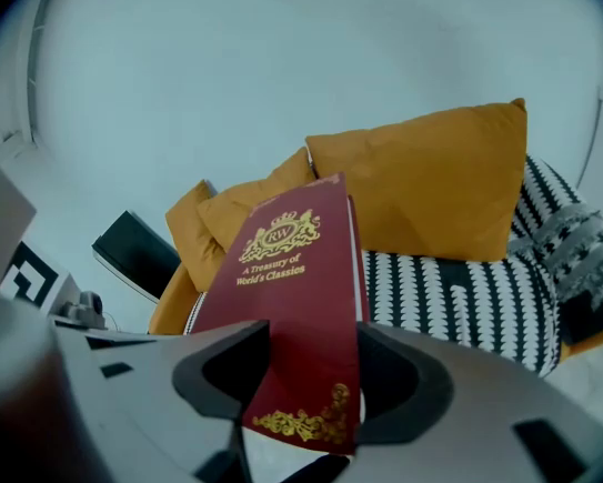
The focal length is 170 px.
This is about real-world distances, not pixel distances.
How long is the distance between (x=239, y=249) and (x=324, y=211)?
0.092m

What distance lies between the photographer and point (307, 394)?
0.244 ft

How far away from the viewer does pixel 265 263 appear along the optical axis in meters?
0.139

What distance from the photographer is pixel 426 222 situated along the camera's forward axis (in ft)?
1.048

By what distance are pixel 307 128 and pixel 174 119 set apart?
52.4 centimetres

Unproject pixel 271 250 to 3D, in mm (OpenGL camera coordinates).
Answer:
(-26, -8, -145)

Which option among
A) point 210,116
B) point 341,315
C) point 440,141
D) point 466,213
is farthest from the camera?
point 210,116

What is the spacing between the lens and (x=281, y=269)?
0.129 metres

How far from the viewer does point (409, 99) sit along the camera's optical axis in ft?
1.108

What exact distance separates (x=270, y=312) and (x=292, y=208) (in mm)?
101

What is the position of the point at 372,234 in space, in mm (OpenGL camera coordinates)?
(198, 18, -444)

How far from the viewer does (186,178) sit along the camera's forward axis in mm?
686

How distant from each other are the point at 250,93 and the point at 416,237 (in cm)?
63.4

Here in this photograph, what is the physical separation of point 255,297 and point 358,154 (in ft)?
1.134

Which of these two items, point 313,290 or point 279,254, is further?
point 279,254

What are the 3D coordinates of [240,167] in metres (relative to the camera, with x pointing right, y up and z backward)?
(-0.241, 0.289, -0.608)

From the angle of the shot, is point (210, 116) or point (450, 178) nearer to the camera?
point (450, 178)

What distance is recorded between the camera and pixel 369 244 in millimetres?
480

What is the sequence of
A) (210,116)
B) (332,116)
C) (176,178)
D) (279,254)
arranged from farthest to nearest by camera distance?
(176,178) → (210,116) → (332,116) → (279,254)

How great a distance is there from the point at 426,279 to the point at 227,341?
1.513 ft

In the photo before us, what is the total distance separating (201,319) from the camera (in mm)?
137

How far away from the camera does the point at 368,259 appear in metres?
0.491

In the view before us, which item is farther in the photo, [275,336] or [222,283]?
[222,283]
